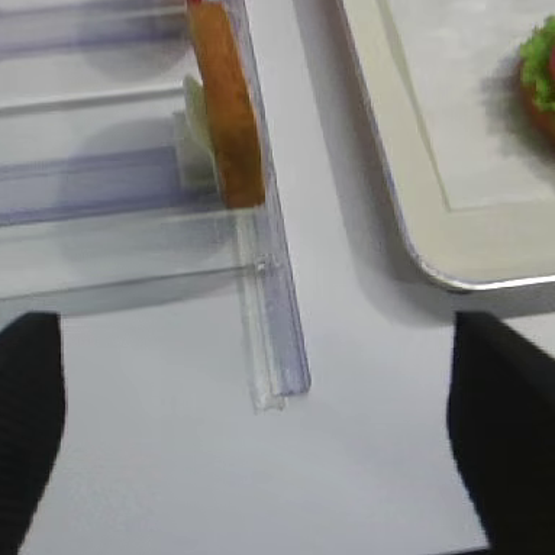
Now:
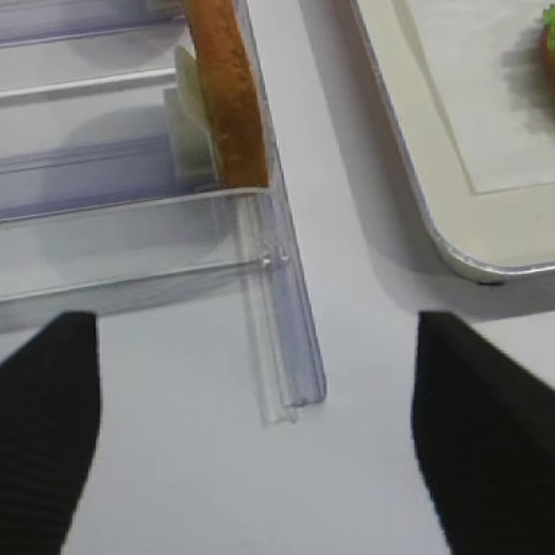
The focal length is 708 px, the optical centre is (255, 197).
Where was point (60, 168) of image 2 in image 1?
[75, 175]
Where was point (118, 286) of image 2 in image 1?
[127, 285]
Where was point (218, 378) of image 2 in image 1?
[215, 371]
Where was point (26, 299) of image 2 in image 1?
[45, 294]
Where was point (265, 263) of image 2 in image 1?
[260, 268]
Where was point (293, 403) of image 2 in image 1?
[281, 392]
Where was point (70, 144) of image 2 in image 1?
[84, 152]
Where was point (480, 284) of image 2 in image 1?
[450, 292]
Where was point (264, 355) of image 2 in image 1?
[256, 352]
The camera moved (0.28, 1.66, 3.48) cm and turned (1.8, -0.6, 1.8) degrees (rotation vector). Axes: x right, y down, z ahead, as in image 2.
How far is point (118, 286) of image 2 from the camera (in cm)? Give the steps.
In image 1: (127, 285)
Lens distortion: small
With the camera's turn undone = (127, 285) rotated by (-1.8, 0.6, -1.8) degrees = (137, 311)
Disparity in y = 311 - 286 = 25 px
Pixels from centre = 311 - 197 = 114 px
Depth = (focal length * move down - pixels from centre * move ahead) / disparity = (708 * 1.66 - 114 * 3.48) / 25 = (1175.28 - 396.72) / 25 = 778.56 / 25 = 31.1 cm
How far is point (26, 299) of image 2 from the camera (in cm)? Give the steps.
In image 1: (45, 294)
Lens distortion: small
With the camera's turn undone = (45, 294) rotated by (-1.8, 0.6, -1.8) degrees = (56, 323)
Disparity in x = 56 - 26 = 30 px
Pixels from centre = 56 - 255 = -199 px
Depth = (focal length * move right - pixels from centre * move ahead) / disparity = (708 * 0.28 - (-199) * 3.48) / 30 = (198.24 - (-692.52)) / 30 = 890.76 / 30 = 29.7 cm
